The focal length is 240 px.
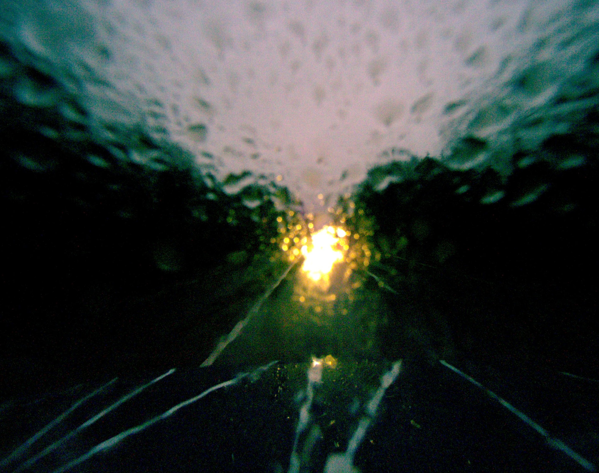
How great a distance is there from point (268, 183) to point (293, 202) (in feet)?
45.9

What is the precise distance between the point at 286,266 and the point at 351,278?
5.55m

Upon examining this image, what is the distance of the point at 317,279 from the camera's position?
932 cm

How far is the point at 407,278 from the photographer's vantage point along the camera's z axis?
8.83m

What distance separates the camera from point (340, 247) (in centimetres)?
4106

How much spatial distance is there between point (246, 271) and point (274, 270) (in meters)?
1.73

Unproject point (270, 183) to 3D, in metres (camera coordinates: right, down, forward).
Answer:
(-6.67, -12.31, 56.97)

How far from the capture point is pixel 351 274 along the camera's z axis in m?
10.1

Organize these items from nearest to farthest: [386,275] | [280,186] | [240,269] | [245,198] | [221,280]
[386,275] → [221,280] → [240,269] → [245,198] → [280,186]

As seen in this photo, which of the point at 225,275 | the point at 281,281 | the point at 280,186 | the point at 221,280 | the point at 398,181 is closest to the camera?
the point at 281,281

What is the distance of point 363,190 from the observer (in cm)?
5645

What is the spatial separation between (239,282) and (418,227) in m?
26.6

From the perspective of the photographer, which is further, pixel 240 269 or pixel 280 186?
pixel 280 186

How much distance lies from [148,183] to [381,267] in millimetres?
13001

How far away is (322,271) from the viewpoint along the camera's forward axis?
10.9 meters

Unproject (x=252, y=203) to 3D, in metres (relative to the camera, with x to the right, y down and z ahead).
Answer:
(-6.17, -4.35, 32.93)

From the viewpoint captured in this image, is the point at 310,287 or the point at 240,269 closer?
the point at 310,287

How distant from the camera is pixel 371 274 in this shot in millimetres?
9647

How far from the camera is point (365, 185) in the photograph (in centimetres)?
5495

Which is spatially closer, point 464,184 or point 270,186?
point 464,184

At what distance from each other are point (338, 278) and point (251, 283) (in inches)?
136

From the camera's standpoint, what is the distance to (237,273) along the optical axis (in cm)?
1260

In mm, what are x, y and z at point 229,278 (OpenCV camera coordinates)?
(-3167, 1886, 11266)
